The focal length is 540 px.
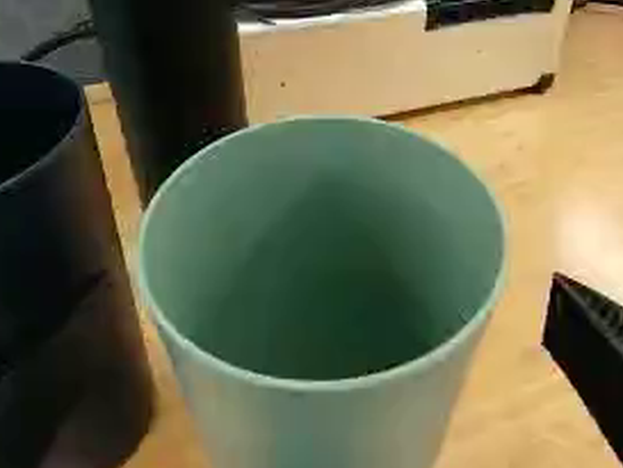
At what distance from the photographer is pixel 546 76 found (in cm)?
48.0

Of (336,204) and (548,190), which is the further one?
(548,190)

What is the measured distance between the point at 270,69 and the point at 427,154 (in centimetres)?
26.6

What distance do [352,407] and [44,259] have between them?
0.351ft

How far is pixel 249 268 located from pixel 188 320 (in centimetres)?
3.4

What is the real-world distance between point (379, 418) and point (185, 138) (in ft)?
0.719

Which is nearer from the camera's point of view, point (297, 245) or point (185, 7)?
point (297, 245)

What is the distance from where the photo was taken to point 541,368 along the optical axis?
293 millimetres

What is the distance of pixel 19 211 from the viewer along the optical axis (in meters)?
0.150

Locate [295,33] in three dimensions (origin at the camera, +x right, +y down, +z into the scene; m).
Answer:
(-0.012, -0.146, 0.381)

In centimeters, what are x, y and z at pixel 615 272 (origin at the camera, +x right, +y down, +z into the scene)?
(18.9, 2.4, 33.8)

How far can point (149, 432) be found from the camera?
0.276 metres

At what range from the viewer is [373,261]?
0.195 m

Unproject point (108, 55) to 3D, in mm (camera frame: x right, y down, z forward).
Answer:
(-103, -90, 270)

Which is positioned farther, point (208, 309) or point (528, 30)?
point (528, 30)

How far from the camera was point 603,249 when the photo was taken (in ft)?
1.155

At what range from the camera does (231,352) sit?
0.656ft

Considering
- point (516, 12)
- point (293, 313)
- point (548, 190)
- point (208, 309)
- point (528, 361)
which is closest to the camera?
point (208, 309)

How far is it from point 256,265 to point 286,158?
0.042 m

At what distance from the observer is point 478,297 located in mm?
141

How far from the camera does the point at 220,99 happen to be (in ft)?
0.955

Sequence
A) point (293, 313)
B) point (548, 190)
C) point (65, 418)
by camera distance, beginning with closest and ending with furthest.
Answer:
point (65, 418)
point (293, 313)
point (548, 190)

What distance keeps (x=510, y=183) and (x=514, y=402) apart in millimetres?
177
